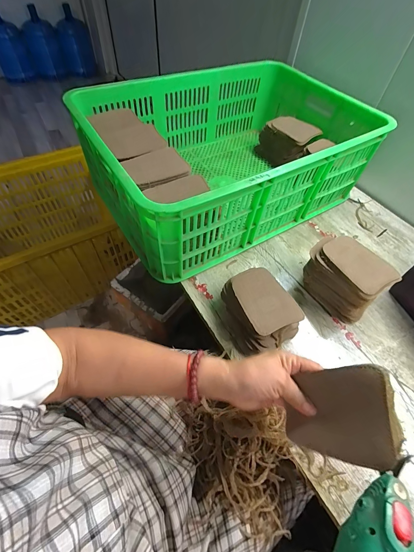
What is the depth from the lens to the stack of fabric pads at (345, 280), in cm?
50.6
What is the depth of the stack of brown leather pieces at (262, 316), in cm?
46.4
